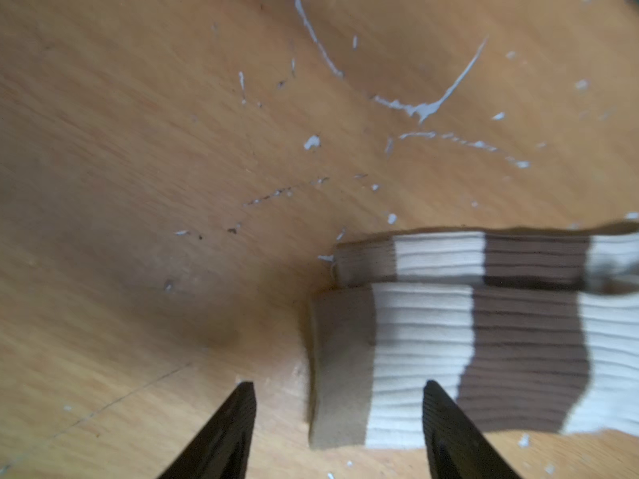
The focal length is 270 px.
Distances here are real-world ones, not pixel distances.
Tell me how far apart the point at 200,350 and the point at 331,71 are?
0.12 m

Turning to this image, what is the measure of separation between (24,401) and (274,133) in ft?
0.44

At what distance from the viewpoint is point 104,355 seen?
10.7 cm

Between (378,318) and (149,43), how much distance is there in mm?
131

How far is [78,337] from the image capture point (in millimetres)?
105

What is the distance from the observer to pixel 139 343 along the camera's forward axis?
0.356ft

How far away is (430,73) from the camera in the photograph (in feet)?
0.37

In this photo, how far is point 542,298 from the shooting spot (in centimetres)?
13.2

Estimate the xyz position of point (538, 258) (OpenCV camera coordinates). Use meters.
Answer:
(0.112, 0.009, 0.133)

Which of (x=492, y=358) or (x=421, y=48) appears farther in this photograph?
(x=492, y=358)

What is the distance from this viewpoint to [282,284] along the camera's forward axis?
0.11 meters

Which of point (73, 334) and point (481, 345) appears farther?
point (481, 345)

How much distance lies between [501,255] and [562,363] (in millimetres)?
68

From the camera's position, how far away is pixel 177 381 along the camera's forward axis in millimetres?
112

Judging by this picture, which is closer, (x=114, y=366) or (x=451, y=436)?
(x=451, y=436)

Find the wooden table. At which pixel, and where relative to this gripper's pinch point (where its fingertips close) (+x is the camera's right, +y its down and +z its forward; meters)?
(105, 207), offset (-0.082, -0.062, 0.006)

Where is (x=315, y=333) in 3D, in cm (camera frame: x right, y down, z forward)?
(-0.1, 3.9, 11.7)

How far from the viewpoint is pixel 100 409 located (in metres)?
0.11
